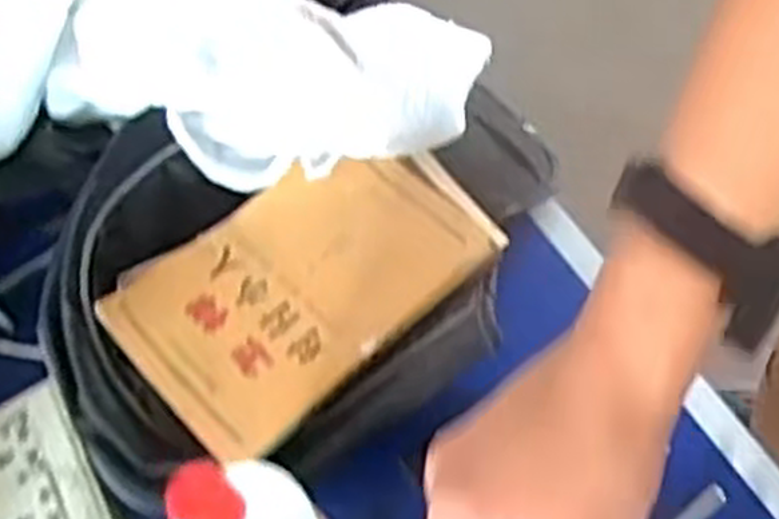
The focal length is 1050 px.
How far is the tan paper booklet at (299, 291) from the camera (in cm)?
64.7
